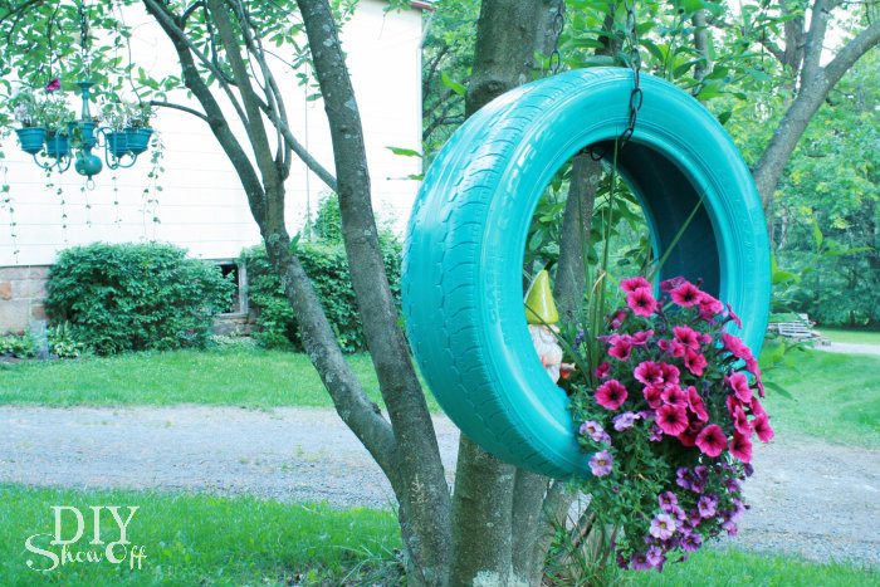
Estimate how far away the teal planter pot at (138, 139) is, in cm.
723.8
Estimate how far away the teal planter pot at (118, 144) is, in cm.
719.5
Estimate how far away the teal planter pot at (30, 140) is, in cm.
661.7
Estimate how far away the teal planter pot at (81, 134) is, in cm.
684.4
